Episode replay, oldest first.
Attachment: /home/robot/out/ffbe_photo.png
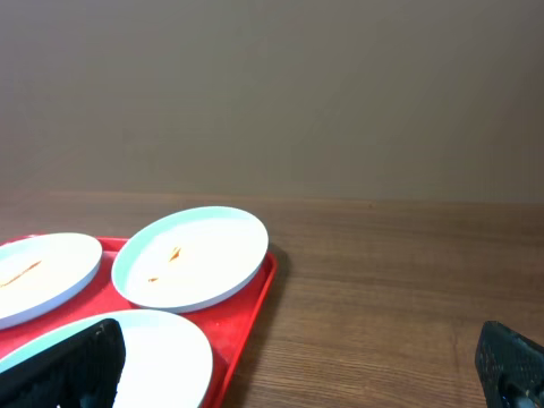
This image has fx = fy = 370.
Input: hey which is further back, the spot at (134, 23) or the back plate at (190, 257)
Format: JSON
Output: {"result": "spot at (134, 23)"}
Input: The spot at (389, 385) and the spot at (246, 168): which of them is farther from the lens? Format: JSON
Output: {"result": "spot at (246, 168)"}
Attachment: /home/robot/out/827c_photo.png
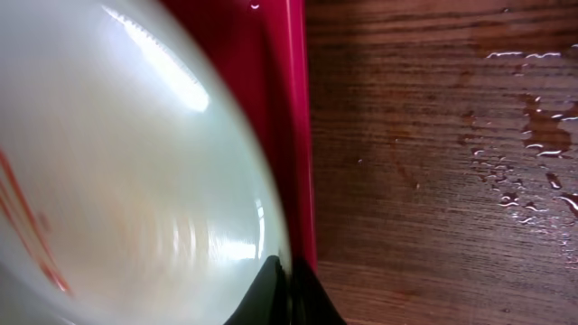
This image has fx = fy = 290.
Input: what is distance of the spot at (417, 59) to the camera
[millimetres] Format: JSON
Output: {"result_mm": 76}
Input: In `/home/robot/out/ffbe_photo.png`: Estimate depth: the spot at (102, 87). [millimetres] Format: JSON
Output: {"result_mm": 651}
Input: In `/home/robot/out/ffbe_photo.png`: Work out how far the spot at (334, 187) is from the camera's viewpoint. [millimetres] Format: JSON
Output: {"result_mm": 618}
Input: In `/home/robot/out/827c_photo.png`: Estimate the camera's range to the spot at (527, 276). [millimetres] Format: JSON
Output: {"result_mm": 99}
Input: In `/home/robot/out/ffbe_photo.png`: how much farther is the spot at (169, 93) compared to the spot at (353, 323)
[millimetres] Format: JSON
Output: {"result_mm": 269}
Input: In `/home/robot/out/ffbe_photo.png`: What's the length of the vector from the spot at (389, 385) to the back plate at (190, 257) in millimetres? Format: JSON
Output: {"result_mm": 272}
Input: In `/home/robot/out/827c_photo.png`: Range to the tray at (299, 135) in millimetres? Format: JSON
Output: {"result_mm": 94}
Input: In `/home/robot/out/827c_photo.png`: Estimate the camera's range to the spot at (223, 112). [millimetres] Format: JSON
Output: {"result_mm": 95}
